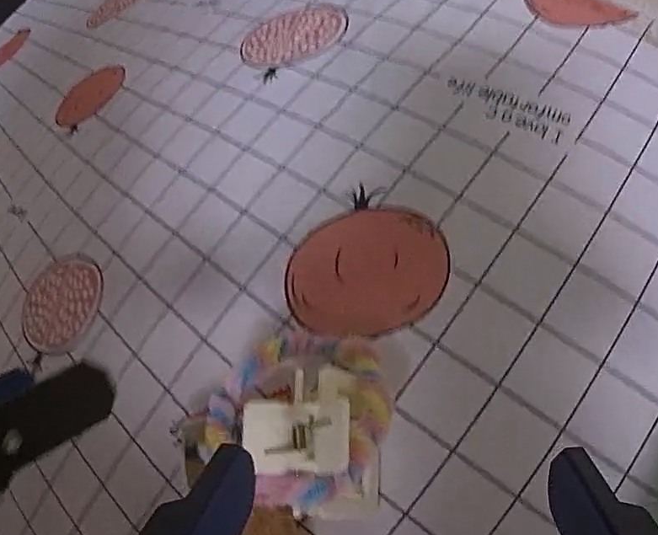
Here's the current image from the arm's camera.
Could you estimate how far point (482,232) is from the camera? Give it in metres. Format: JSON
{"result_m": 0.209}

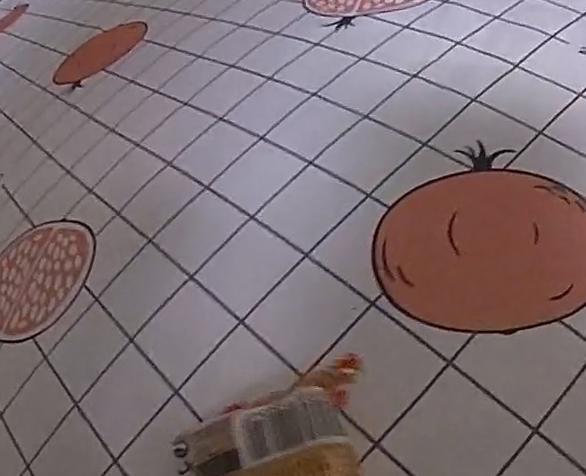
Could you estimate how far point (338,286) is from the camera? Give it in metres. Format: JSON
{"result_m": 0.166}

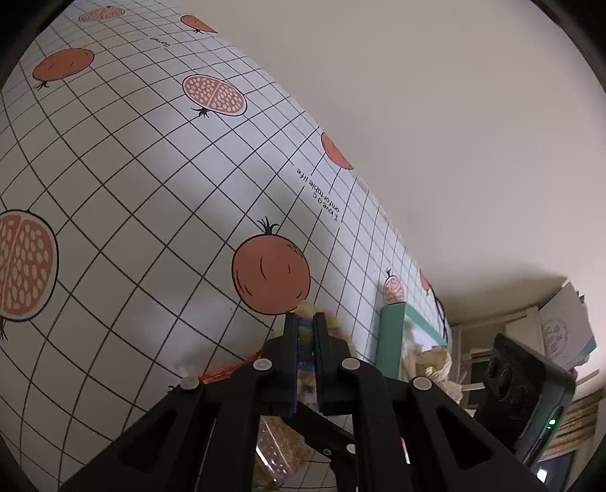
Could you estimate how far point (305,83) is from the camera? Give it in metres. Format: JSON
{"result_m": 0.242}

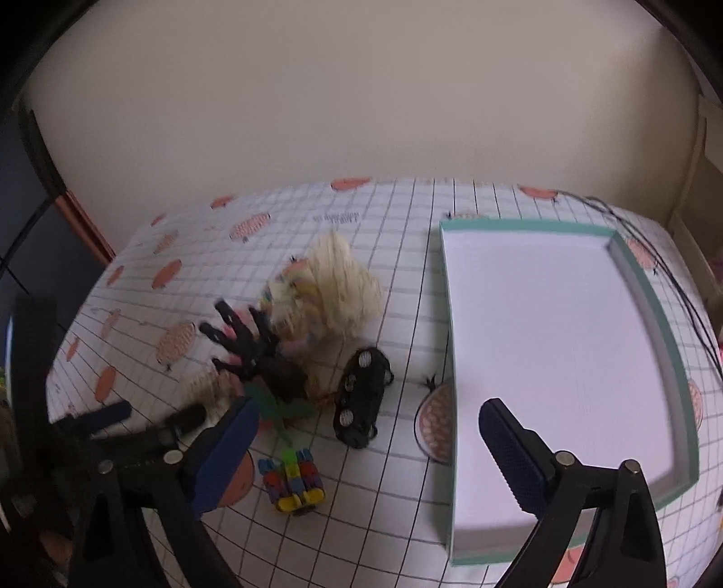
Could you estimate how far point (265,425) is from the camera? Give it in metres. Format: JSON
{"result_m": 0.195}

